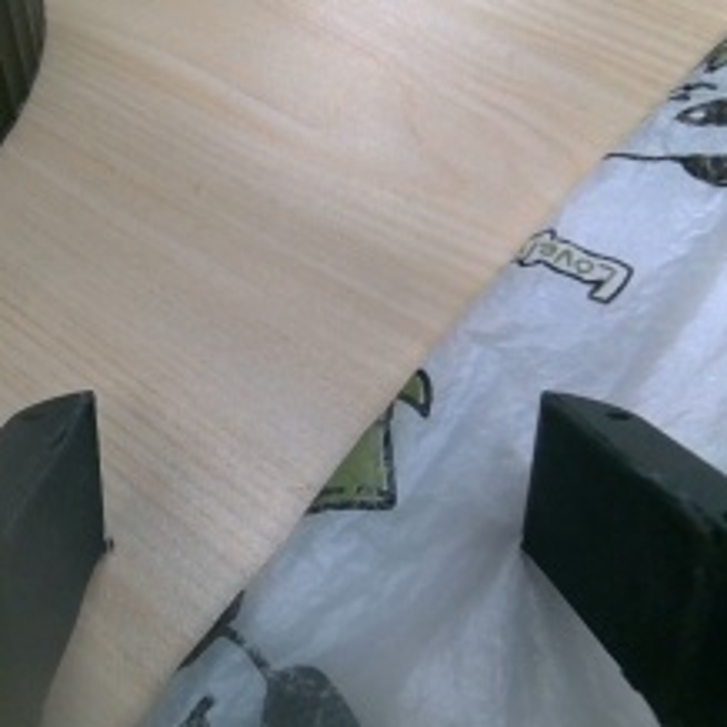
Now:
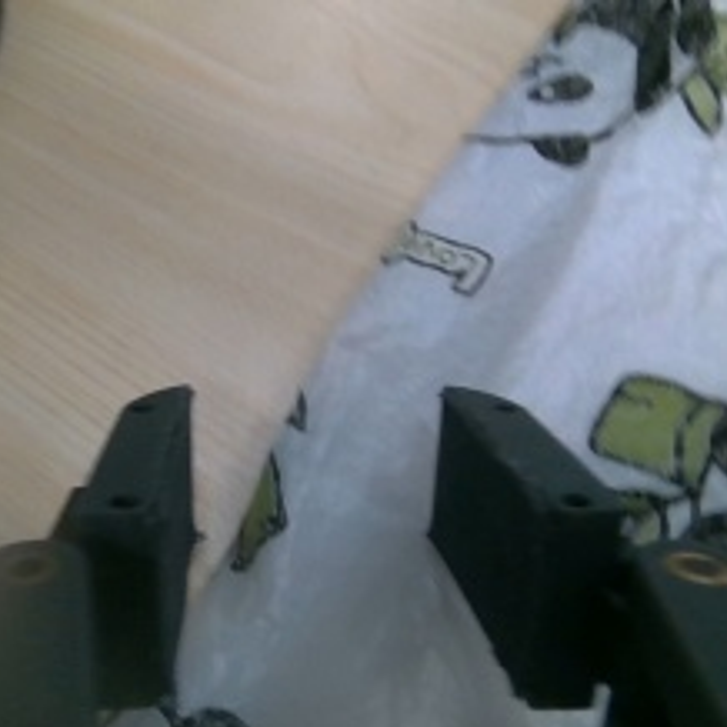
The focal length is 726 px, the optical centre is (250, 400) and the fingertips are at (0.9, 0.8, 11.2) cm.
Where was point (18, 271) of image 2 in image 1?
[44, 309]
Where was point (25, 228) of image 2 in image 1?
[54, 263]
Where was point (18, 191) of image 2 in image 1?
[50, 226]
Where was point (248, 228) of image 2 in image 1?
[292, 274]
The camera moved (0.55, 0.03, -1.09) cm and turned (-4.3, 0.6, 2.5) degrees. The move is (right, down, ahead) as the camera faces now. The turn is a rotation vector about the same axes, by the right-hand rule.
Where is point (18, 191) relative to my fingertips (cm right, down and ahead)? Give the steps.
Same point in image 1: (50, 226)
Lens distortion: small
Corrected for the turn = (50, 226) rotated by (4.3, -0.6, -2.5) degrees = (29, 176)
Shift in y = 176 - 191 = -15 px
Pixels from centre = 176 - 400 = -224 px
Depth = (focal length * move down - pixels from centre * move ahead) / shift = (726 * 0.03 - (-224) * (-1.09)) / (-15) = (21.78 - 244.16) / (-15) = -222.38 / (-15) = 14.8 cm
Right of the camera = (x - centre x) * depth / focal length = (18 - 250) * 14.8 / 726 = -4.7 cm
Down from the camera = (y - centre y) * depth / focal length = (191 - 400) * 14.8 / 726 = -4.3 cm
Offset = (right, down, depth) - fingertips = (-4.7, -4.3, 14.8) - (0.9, 0.8, 11.2) = (-5.6, -5.1, 3.6) cm
Between the fingers? no
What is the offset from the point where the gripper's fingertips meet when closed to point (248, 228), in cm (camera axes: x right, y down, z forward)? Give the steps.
Same point in image 1: (292, 274)
Lens distortion: small
Corrected for the turn = (292, 274) rotated by (4.3, -0.6, -2.5) degrees = (278, 216)
Shift in x = 278 - 248 = 30 px
Pixels from centre = 278 - 250 = 28 px
Depth = (focal length * move right - pixels from centre * move ahead) / shift = (726 * 0.55 - 28 * (-1.09)) / 30 = (399.3 - (-30.52)) / 30 = 429.82 / 30 = 14.3 cm
Right of the camera = (x - centre x) * depth / focal length = (248 - 250) * 14.3 / 726 = 0.0 cm
Down from the camera = (y - centre y) * depth / focal length = (228 - 400) * 14.3 / 726 = -3.4 cm
Offset = (right, down, depth) - fingertips = (0.0, -3.4, 14.3) - (0.9, 0.8, 11.2) = (-0.9, -4.2, 3.1) cm
Between the fingers? no
